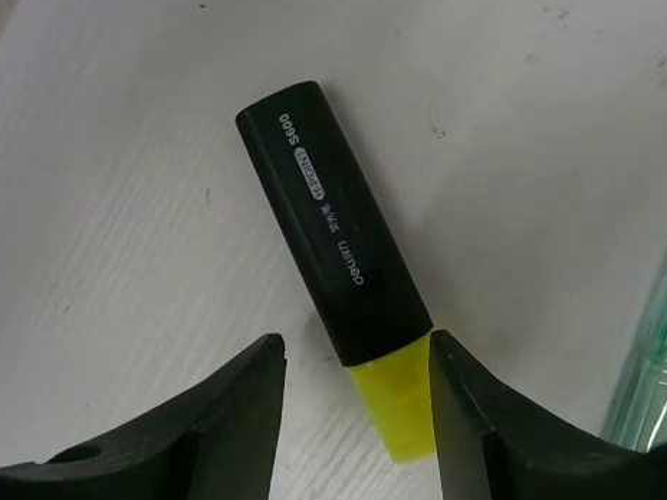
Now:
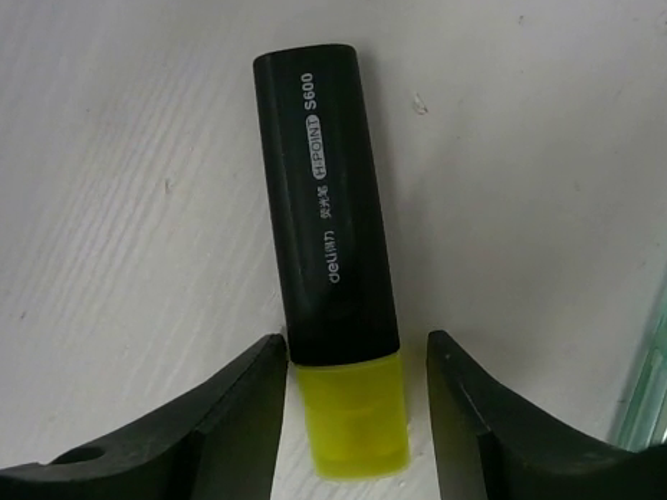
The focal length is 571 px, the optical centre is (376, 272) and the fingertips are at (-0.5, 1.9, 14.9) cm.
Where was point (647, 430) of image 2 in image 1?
[636, 428]
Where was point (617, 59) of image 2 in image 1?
[612, 96]
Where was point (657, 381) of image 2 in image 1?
[645, 383]
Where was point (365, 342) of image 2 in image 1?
[389, 338]
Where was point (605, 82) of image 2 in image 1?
[601, 115]
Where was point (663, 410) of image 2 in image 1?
[650, 409]
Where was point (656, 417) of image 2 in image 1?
[644, 416]
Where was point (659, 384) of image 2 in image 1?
[647, 386]
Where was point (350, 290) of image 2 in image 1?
[373, 292]
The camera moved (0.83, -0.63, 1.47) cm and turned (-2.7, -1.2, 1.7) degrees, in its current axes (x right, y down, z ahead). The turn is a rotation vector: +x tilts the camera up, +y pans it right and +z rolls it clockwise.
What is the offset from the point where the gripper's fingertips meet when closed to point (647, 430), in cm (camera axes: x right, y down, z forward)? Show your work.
In image 1: (636, 428)
Lens distortion: small
With the camera's turn undone = (636, 428) rotated by (2.7, 1.2, -1.7) degrees = (652, 393)
Parallax in y = 393 - 430 = -37 px
Pixels from centre = 393 - 272 = 121 px
Depth = (focal length * move down - pixels from centre * move ahead) / parallax = (571 * (-0.63) - 121 * 1.47) / (-37) = (-359.73 - 177.87) / (-37) = -537.6 / (-37) = 14.5 cm
Right of the camera = (x - centre x) * depth / focal length = (647 - 376) * 14.5 / 571 = 6.9 cm
Down from the camera = (y - centre y) * depth / focal length = (430 - 272) * 14.5 / 571 = 4.0 cm
From the fingertips = (right, down, depth) - fingertips = (6.9, 4.0, 14.5) - (-0.5, 1.9, 14.9) = (7.4, 2.1, -0.4) cm
Would closing now pinch that exact spot? no
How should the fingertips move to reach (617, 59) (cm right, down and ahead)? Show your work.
In image 1: (612, 96)
Lens distortion: small
With the camera's turn undone = (612, 96) rotated by (2.7, 1.2, -1.7) degrees = (624, 57)
Parallax in x = 624 - 617 = 7 px, too small to triangulate
Depth ≈ 13.3 cm
Right of the camera = (x - centre x) * depth / focal length = (617 - 376) * 13.3 / 571 = 5.6 cm
Down from the camera = (y - centre y) * depth / focal length = (59 - 272) * 13.3 / 571 = -5.0 cm
From the fingertips = (right, down, depth) - fingertips = (5.6, -5.0, 13.3) - (-0.5, 1.9, 14.9) = (6.1, -6.9, -1.6) cm
Would closing now pinch that exact spot? no
